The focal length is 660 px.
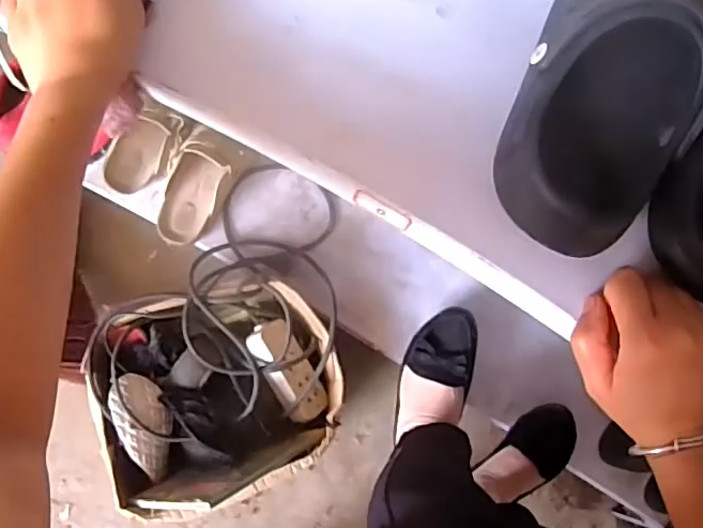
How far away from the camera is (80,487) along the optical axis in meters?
0.945

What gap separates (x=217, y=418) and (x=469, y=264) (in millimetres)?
492

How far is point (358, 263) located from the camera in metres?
0.900

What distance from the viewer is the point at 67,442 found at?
95.2 cm

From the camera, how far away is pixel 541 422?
0.835m

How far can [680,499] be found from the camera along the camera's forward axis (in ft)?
1.091

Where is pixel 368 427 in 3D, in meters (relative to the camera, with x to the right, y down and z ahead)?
(0.029, 0.264, 1.050)

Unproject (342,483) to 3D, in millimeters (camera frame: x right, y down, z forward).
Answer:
(-11, 345, 1004)

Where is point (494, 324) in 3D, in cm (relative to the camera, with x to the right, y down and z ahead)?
(19.1, 7.6, 86.8)

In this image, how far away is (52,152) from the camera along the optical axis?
302 millimetres

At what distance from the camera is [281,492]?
998 millimetres

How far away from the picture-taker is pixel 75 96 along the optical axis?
0.320m

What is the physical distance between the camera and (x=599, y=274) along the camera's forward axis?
37.9 centimetres

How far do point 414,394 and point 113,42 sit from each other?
608 millimetres
